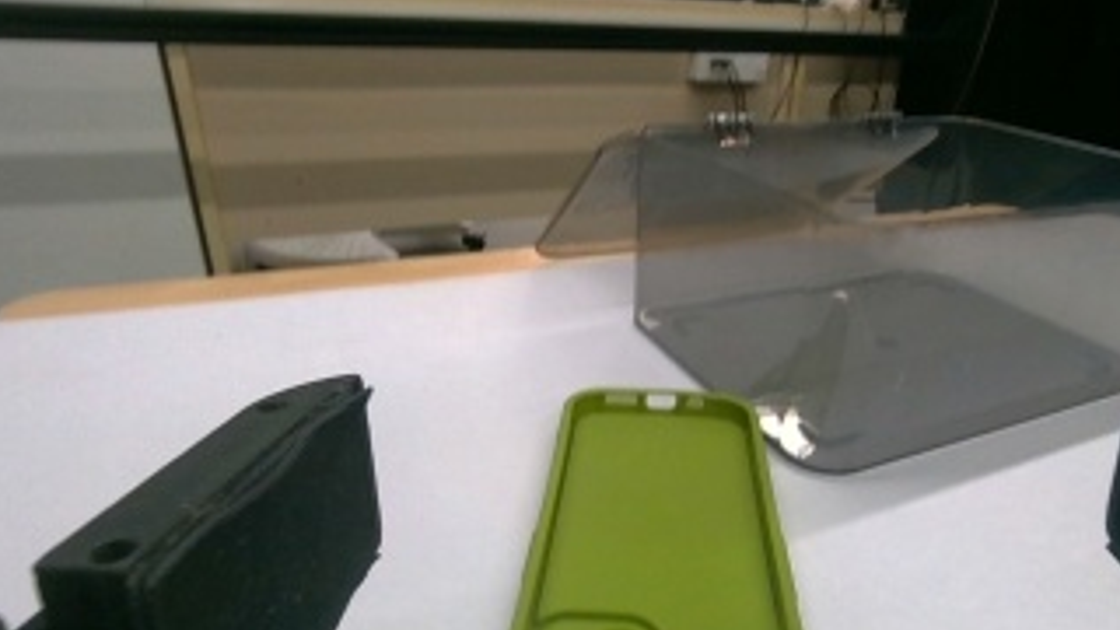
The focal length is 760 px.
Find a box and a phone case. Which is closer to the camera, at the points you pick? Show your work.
Box: pixel (925, 285), depth ≈ 26.0 cm
Phone case: pixel (656, 575), depth ≈ 23.0 cm
Comparison: 23.0 < 26.0
Closer to the camera: phone case
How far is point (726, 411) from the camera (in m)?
0.307
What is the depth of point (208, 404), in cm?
30.3
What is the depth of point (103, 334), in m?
0.351
